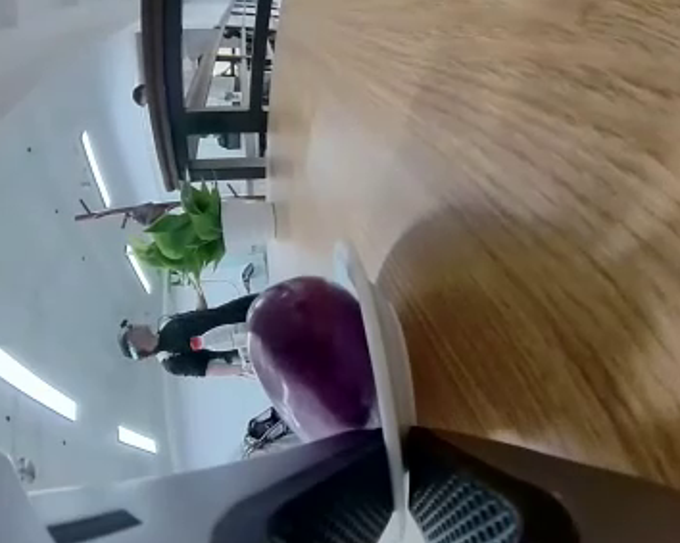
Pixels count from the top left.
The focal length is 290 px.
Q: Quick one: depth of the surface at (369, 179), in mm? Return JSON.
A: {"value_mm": 142}
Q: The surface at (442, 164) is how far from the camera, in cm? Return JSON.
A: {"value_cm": 8.9}
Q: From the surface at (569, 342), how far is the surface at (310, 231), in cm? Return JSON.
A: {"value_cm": 24.3}
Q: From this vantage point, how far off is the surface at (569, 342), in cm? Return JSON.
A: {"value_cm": 5.2}
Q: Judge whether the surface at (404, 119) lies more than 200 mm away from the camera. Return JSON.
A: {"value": false}
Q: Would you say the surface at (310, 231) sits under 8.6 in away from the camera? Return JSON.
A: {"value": false}
